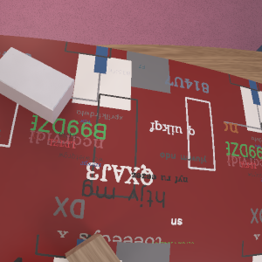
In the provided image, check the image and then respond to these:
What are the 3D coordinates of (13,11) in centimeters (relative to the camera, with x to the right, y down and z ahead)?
(-55.0, -58.3, 108.7)

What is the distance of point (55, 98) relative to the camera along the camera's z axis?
0.198 m

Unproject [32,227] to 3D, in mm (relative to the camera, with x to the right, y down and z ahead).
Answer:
(-75, 76, 185)

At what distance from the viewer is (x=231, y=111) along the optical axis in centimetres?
27.9

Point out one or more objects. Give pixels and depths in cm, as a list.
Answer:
- block [94,260]: 16.3 cm
- box [31,84]: 19.7 cm

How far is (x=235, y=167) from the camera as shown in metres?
0.254

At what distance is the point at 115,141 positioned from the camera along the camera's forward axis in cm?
23.0

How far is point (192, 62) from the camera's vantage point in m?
0.289

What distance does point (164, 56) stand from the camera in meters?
0.281

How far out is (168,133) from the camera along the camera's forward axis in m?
0.247

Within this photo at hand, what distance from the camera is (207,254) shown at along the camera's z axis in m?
0.215
